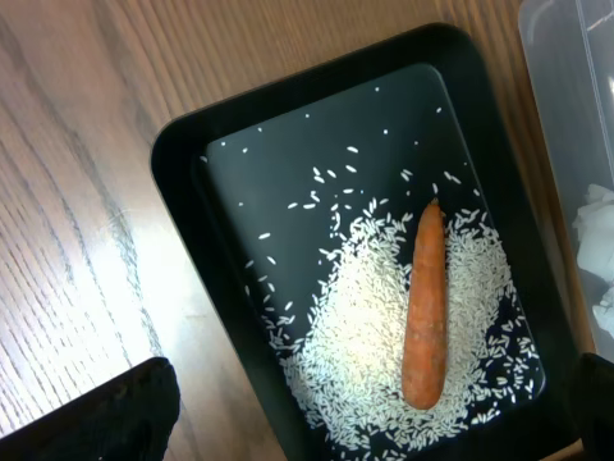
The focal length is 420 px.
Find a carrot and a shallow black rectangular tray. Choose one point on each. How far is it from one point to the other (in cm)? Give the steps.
Carrot: pixel (426, 339), depth: about 25.6 cm
Shallow black rectangular tray: pixel (528, 433), depth: about 28.9 cm
Gap across the image: about 10.7 cm
Depth gap = 28.9 - 25.6 = 3.3 cm
Total distance = sqrt(gap across the image^2 + depth gap^2) = sqrt(10.7^2 + 3.3^2) = 11.2 cm
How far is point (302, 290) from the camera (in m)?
0.27
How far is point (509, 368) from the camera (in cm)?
29.5
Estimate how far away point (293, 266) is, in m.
0.27
